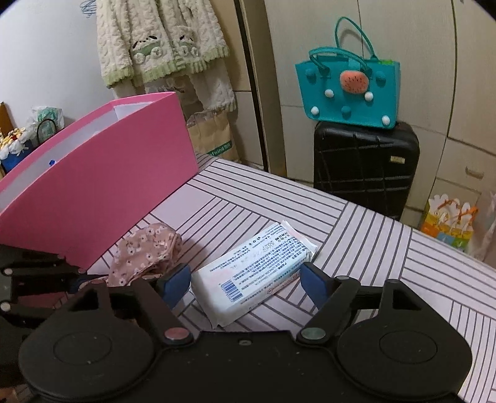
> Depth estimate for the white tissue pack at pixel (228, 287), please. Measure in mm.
about 139 millimeters
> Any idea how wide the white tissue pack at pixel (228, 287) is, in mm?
about 41 millimeters
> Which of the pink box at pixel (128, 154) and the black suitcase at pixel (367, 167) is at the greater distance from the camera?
the black suitcase
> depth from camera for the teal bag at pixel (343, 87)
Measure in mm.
about 528 millimeters
